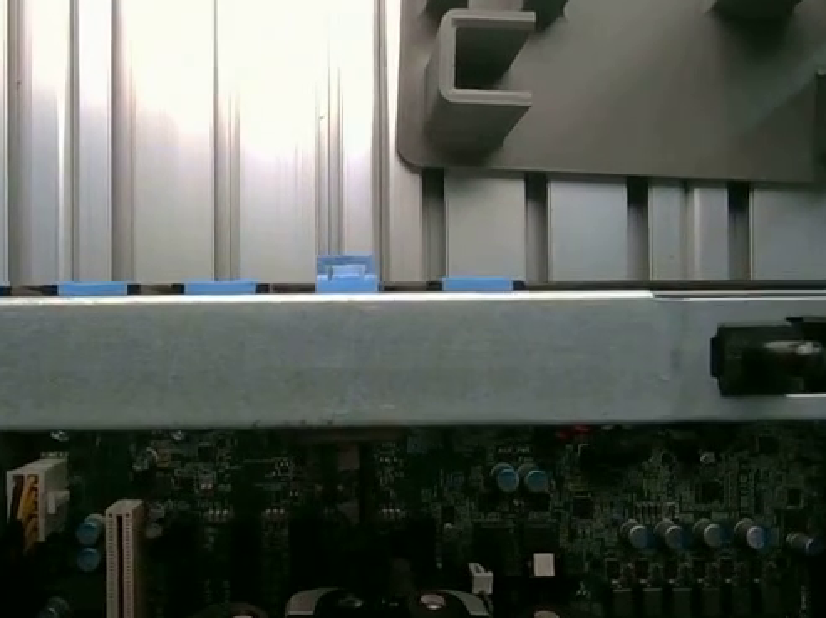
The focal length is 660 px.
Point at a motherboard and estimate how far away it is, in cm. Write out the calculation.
Pixel: (682, 531)
Opposite edges: (38, 562), (823, 552)
Size in pixels = √((823 - 38)² + (562 - 552)²) = 785 px
Real size ≈ 27.6 cm
Depth = focal length × real size / size in pixels = 660 × 27.6 / 785 = 23.2 cm
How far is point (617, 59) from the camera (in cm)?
24.8
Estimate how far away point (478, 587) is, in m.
0.214
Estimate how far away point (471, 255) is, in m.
0.251
